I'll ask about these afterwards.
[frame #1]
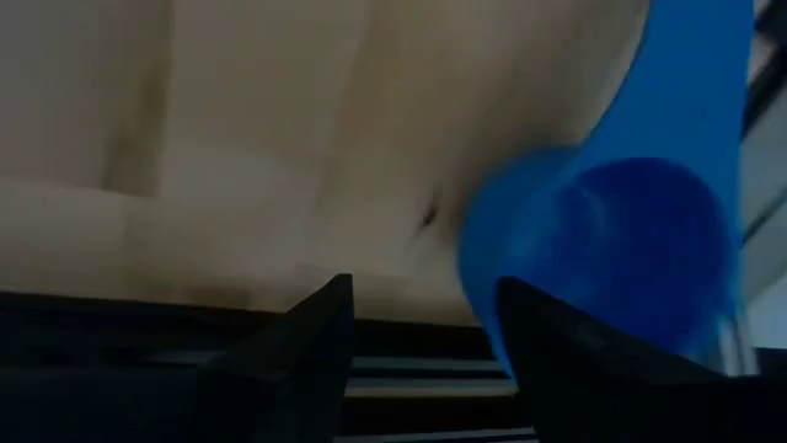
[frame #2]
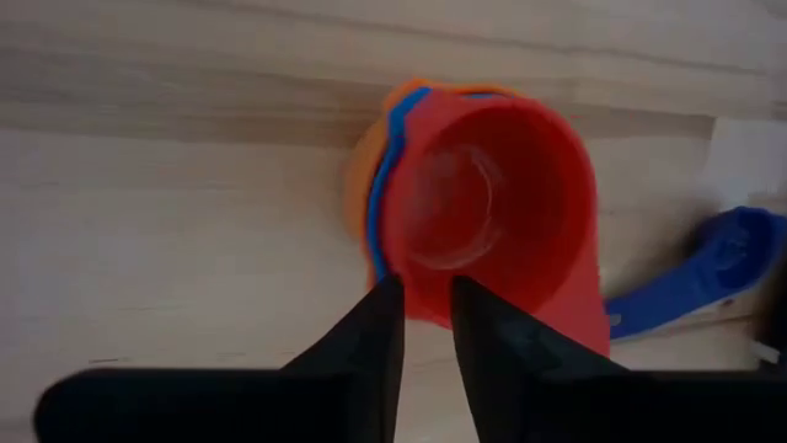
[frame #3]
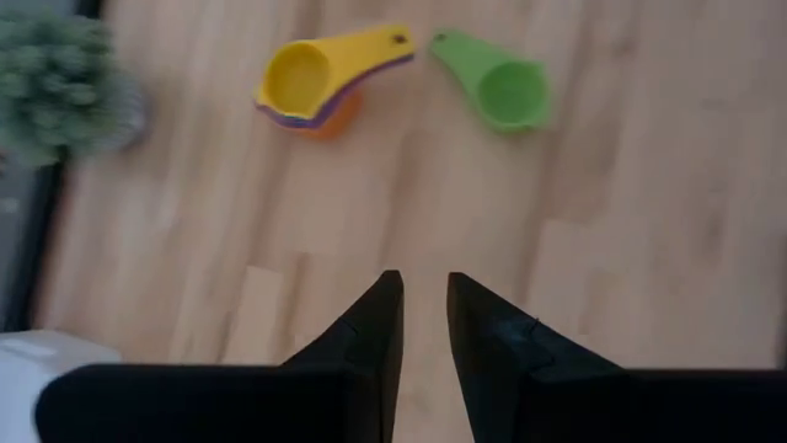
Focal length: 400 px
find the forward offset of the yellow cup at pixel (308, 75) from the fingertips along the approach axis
Around 0.286 metres to go.
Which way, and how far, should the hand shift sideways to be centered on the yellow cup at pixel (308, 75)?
Probably 0.091 metres to the left.
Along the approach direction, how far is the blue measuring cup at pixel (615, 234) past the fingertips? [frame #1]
Around 0.047 metres to go.
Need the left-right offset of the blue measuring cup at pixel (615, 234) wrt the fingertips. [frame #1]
Best guess: 0.075 metres to the right.
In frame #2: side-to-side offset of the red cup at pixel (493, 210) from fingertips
For the red cup at pixel (493, 210): 0.034 metres to the right.
